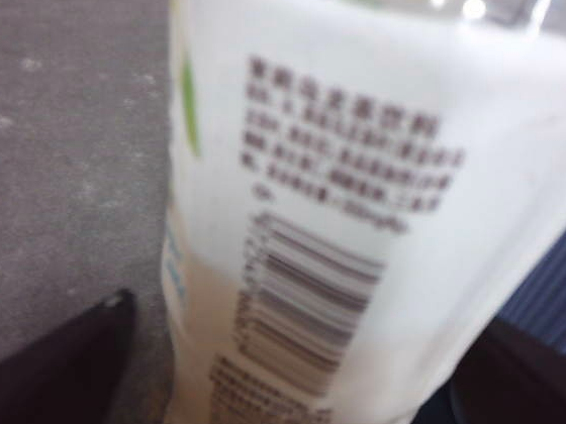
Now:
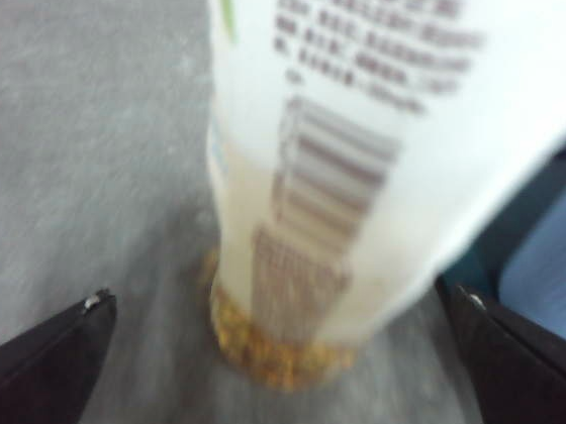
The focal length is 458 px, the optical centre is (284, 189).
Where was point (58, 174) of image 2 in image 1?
out of view
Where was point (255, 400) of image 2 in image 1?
out of view
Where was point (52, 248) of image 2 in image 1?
out of view
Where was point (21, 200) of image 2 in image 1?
out of view
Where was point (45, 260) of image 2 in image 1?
out of view
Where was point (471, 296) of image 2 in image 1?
on the gripper
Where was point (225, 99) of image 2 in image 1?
moved
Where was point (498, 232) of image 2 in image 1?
hidden
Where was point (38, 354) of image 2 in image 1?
on the gripper
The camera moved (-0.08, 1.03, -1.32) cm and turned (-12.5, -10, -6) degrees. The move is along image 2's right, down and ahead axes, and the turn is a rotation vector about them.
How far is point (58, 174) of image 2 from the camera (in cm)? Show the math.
Same point in image 1: out of view, so can't triangulate
Depth by eye ≈ 22.2 cm
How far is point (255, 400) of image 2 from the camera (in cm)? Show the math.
Same point in image 1: out of view, so can't triangulate
Depth by eye ≈ 17.5 cm
